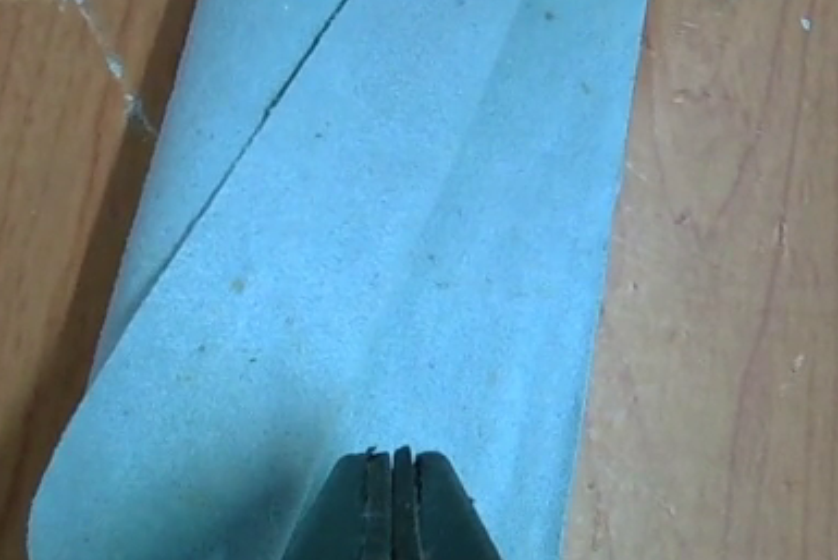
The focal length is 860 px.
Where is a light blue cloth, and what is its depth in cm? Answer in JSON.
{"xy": [368, 253], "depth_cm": 10.8}
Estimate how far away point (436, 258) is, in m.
0.117
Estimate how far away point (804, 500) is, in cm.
12.5
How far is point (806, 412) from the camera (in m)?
0.128
